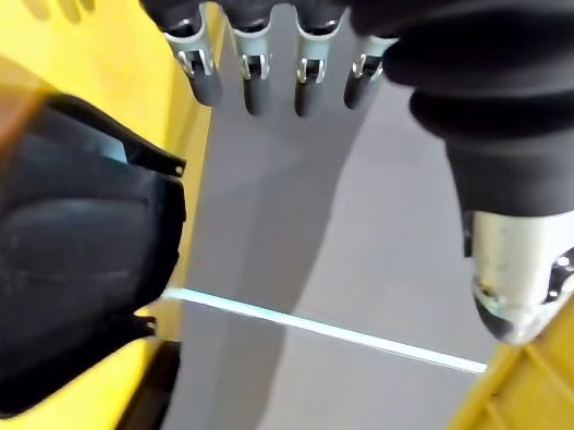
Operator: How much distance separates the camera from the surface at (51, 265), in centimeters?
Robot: approximately 19.6 cm
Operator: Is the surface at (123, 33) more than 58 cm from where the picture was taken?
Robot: no
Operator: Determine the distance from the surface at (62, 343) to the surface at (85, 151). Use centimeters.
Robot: approximately 12.6 cm
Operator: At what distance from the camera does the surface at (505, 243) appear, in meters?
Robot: approximately 0.083 m
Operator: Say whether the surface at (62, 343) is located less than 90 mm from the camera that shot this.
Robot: no
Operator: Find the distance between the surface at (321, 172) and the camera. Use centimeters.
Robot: approximately 79.7 cm
